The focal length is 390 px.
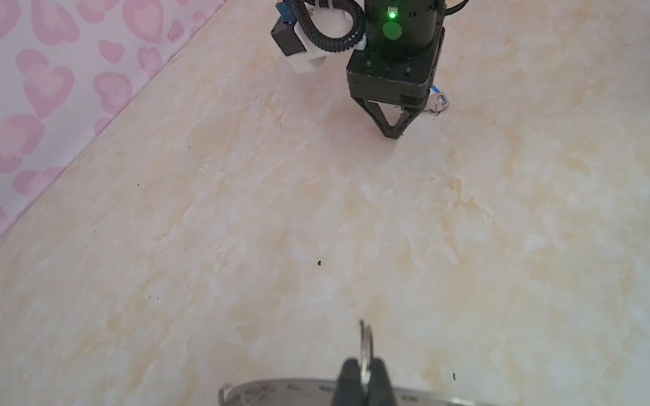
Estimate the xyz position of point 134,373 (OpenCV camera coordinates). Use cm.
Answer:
(-15.4, 12.8, 35.5)

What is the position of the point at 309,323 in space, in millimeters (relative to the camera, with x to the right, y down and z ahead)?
(-11, 88, 326)

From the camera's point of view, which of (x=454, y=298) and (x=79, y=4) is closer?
(x=454, y=298)

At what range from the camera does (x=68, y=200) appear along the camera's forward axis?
51.6 cm

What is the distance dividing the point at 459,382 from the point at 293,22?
29.0 centimetres

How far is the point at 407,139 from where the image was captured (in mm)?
395

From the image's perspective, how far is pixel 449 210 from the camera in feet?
1.11

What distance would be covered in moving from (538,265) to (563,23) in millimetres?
294

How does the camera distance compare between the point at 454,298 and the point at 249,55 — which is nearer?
the point at 454,298

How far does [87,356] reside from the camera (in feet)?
1.24

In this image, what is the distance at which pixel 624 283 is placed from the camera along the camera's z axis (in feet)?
0.86

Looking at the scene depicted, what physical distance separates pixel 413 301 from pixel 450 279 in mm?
33

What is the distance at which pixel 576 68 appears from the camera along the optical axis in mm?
375

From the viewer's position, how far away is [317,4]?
31.3 cm

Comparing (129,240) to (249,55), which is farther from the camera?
(249,55)

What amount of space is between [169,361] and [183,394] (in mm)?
31

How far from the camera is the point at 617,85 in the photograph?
0.35 metres
